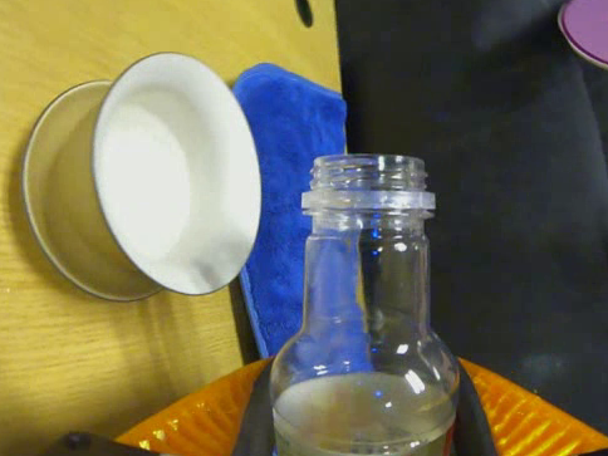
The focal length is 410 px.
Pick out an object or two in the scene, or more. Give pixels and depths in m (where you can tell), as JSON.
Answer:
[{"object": "water bottle", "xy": [363, 383]}, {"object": "blue towel", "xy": [285, 145], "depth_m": 0.326}]

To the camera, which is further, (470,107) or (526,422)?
(470,107)

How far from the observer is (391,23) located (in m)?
0.478

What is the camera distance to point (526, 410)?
89 millimetres

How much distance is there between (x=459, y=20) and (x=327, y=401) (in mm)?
528

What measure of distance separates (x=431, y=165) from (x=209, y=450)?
46.5 centimetres

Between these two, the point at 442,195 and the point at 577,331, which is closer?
the point at 577,331

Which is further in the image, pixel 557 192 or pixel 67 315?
pixel 557 192

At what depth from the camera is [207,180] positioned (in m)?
0.174

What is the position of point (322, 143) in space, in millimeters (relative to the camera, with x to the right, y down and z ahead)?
(16, -91, 376)

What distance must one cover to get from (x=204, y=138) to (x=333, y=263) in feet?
0.328

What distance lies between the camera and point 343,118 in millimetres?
420

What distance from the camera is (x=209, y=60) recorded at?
261 mm

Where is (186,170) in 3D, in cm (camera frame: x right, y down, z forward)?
(-5.3, -2.8, 17.2)

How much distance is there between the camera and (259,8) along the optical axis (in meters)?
0.331

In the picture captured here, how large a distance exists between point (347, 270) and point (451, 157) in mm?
420

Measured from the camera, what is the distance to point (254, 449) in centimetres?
8.6

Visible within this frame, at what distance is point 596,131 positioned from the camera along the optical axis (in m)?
0.373
